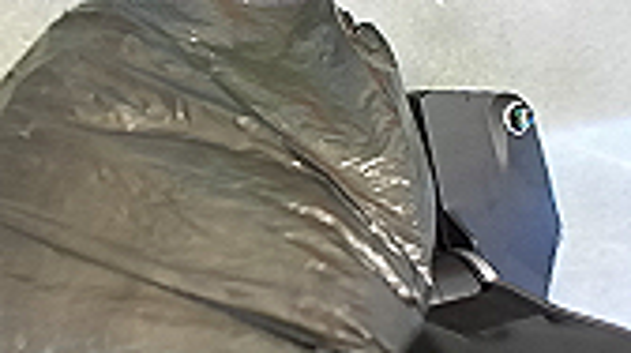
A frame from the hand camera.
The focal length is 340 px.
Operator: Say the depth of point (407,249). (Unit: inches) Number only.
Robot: 5.7
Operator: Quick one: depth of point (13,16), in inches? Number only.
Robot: 24.5
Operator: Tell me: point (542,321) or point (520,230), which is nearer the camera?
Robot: point (542,321)
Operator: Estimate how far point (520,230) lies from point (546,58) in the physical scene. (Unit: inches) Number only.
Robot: 29.3
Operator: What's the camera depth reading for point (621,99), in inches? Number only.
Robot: 44.2
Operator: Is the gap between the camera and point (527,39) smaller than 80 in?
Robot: yes
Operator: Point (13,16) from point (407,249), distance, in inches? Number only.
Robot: 32.5
